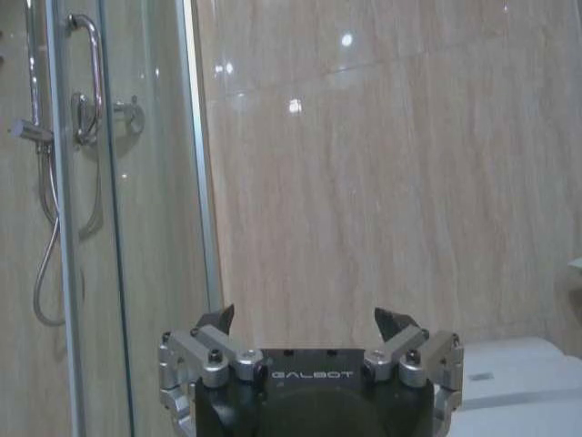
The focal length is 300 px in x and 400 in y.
Where along the depth axis is the surface at 158,149, counting from the camera (cm)? Tell me briefly.
66 cm.
Distance between the surface at 155,54 and the surface at 404,132 please
Give it in cm. Tell me briefly.
Looks like 66 cm.
I wonder if the surface at 539,260 is further away from the camera than the surface at 255,31. (Y/N)
N.
At what distance from the camera does the surface at 547,322 appear (cm)? Tell me briefly.
Looks like 72 cm.
need distance the surface at 539,260 to the surface at 495,279
Give it in cm. Tell me briefly.
Somewhere around 11 cm.
Any idea how far the surface at 547,322 is from the surface at 158,149 (cm)? Tell me briefly.
I'd say 98 cm.
what is distance of the surface at 495,279 to the camera
Give it in cm. Tell me briefly.
The depth is 75 cm.
What's the camera's distance to the surface at 404,132 (cm)? Tell me briefly.
82 cm.
